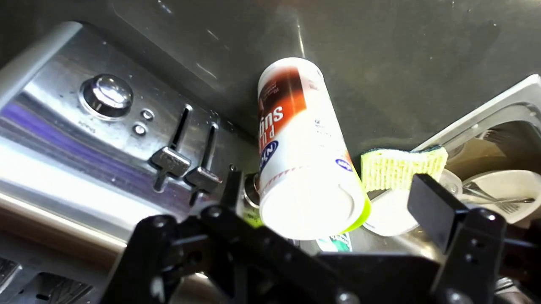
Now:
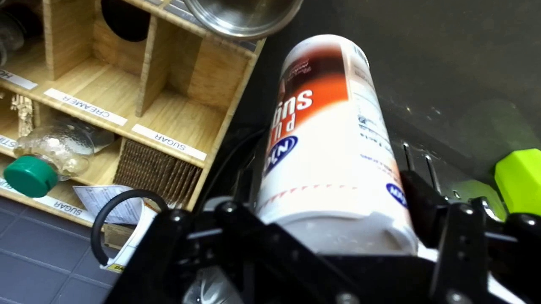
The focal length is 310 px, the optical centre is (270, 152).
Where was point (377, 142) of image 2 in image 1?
moved
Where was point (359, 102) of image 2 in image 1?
moved
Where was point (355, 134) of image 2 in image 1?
moved
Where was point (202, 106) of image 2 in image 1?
out of view
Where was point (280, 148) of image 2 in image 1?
moved
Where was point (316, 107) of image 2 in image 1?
moved
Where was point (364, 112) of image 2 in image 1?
moved
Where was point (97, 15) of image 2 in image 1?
out of view
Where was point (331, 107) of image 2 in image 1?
moved
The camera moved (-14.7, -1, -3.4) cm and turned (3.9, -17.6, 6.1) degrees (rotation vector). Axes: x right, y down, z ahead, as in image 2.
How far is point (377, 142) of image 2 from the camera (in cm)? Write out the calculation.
Match in image 1: it moved, so can't triangulate
Estimated depth ~ 16.2 cm
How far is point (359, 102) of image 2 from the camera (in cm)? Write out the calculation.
Match in image 1: it moved, so can't triangulate
Estimated depth ~ 18.5 cm
